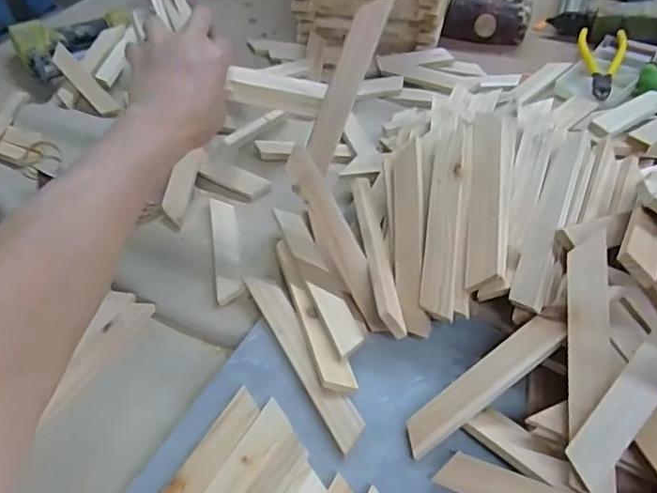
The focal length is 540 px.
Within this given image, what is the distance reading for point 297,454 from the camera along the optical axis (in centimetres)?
39.2

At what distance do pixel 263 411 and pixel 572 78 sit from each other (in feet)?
1.917

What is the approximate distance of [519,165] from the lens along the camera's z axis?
49.4 centimetres

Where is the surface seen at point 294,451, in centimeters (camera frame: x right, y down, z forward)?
(-2.5, 15.1, 39.4)

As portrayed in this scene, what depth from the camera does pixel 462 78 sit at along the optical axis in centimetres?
73.0

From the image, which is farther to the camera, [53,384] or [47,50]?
[47,50]

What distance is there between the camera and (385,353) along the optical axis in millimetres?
463

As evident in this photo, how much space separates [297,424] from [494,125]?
31.7 centimetres

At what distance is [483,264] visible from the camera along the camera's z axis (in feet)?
1.444

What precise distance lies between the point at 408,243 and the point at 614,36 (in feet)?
1.625

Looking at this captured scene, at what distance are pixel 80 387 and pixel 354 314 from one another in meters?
0.236

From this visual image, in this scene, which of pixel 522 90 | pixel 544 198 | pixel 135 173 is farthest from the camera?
pixel 522 90

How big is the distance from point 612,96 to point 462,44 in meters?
0.223

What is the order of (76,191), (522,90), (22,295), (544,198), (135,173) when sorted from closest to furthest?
(22,295), (76,191), (135,173), (544,198), (522,90)

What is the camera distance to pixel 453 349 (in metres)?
0.462

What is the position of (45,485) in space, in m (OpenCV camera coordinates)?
(-0.208, 0.175, 0.384)

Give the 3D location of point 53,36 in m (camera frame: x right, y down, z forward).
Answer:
(-0.403, -0.308, 0.793)

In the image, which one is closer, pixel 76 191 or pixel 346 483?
pixel 76 191

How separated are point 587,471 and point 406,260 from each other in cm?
20.6

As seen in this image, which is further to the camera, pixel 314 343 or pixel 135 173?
pixel 314 343

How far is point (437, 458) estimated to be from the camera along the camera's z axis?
15.58 inches

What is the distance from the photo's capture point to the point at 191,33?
420 millimetres

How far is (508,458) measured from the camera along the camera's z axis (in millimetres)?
377
